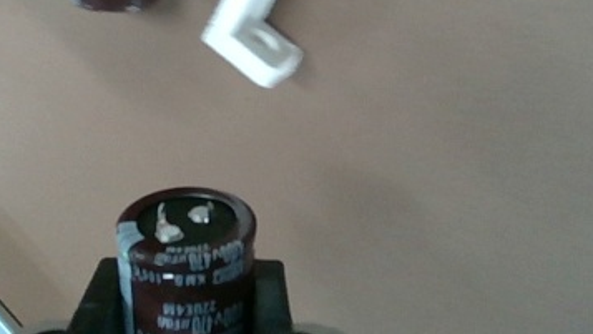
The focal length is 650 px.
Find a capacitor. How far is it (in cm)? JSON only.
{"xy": [186, 294], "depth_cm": 12.7}
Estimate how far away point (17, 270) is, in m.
0.30
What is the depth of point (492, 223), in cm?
22.0
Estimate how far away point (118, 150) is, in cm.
26.0
